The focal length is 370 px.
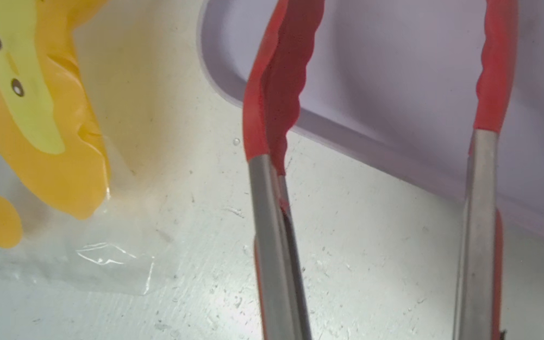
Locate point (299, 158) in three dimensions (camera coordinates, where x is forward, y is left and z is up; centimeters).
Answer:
(17.5, -1.5, 0.5)

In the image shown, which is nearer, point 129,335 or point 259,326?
point 259,326

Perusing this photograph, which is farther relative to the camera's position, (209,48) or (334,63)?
(209,48)

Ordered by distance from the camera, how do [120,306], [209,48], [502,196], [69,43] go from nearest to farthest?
[502,196]
[69,43]
[209,48]
[120,306]

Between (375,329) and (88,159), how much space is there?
142 millimetres

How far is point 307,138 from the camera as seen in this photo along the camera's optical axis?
17.3 cm

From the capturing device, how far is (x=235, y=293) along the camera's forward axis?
0.610ft

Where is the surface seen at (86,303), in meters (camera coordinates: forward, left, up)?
(0.220, 0.094, -0.065)

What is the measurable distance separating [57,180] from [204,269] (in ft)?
0.246

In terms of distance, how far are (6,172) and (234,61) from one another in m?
0.120

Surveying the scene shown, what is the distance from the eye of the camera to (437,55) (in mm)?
150

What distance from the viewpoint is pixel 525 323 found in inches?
5.23

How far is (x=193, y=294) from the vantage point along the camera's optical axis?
19.5cm

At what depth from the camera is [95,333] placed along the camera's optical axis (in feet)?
0.711

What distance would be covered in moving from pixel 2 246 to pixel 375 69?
0.215 metres

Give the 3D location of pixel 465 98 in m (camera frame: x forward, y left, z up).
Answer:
(0.144, -0.084, 0.029)

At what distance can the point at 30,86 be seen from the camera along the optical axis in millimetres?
174

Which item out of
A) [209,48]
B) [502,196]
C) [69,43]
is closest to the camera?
[502,196]

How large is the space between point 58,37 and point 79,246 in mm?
104

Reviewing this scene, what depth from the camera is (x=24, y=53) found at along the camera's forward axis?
170 millimetres

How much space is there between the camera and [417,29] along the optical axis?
6.06 inches

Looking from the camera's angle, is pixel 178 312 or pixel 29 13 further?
pixel 178 312

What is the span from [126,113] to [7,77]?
4.9 cm
